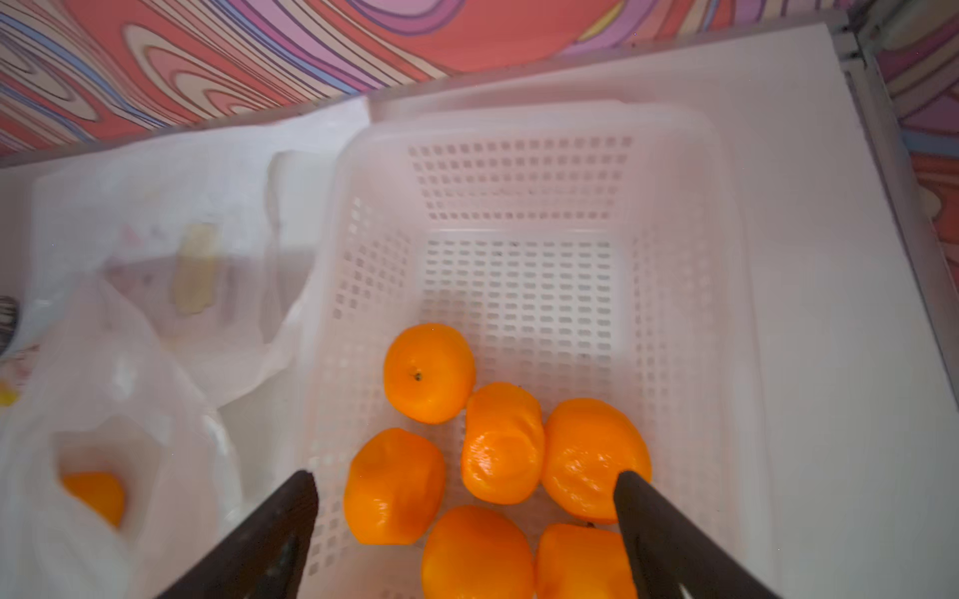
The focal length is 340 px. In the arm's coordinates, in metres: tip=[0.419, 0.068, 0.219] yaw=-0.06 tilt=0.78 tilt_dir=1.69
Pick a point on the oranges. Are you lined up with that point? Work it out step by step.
Oranges: at (430, 373)
Spot straight below the gripper: (499, 445)
Offset right in the picture: about -0.052 m
Offset up in the picture: about 0.045 m
Picture right, in the arm's axes = (cos(yaw), sin(yaw)) = (cos(-0.06), sin(-0.06)) = (0.998, -0.060)
Picture up, in the arm's axes = (-sin(yaw), cos(yaw)) = (0.060, 0.998)
Move = offset right * picture right + offset up * picture up = -0.052 * (0.998, -0.060) + 0.045 * (0.060, 0.998) = (-0.049, 0.048) m
Goal = tip + move = (0.419, 0.068) + (-0.049, 0.048) = (0.370, 0.116) m
Distance to move = sqrt((-0.049)^2 + 0.048^2) = 0.069 m
Lined up (within 0.02 m)? 0.069 >= 0.02, so no
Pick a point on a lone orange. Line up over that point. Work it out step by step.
Lone orange: at (96, 497)
Spot straight below the gripper: (499, 445)
Offset right in the picture: about -0.394 m
Offset up in the picture: about -0.060 m
Picture right, in the arm's axes = (cos(yaw), sin(yaw)) = (cos(-0.06), sin(-0.06)) = (0.998, -0.060)
Picture up, in the arm's axes = (-sin(yaw), cos(yaw)) = (0.060, 0.998)
Move = offset right * picture right + offset up * picture up = -0.394 * (0.998, -0.060) + (-0.060) * (0.060, 0.998) = (-0.397, -0.036) m
Goal = tip + move = (0.419, 0.068) + (-0.397, -0.036) = (0.022, 0.032) m
Distance to move = sqrt((-0.397)^2 + (-0.036)^2) = 0.399 m
Already lined up (within 0.02 m)? 0.399 >= 0.02, so no
